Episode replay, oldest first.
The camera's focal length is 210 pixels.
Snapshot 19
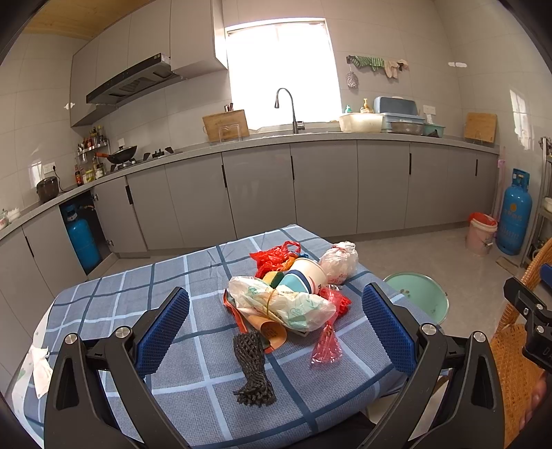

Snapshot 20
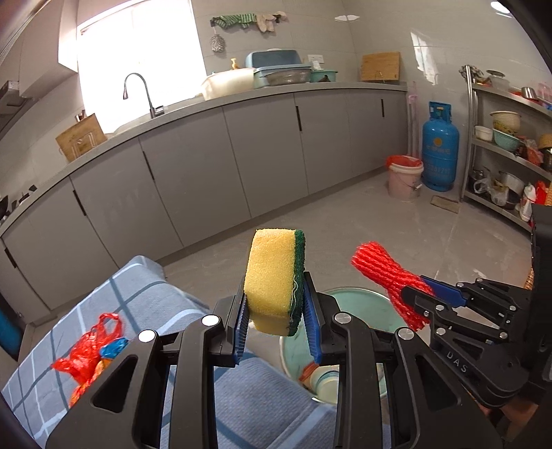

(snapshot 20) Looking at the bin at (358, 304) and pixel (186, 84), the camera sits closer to the bin at (358, 304).
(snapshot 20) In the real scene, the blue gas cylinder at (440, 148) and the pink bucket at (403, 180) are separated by 16.4 inches, point to point.
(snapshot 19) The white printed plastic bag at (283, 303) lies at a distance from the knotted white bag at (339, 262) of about 6.3 inches.
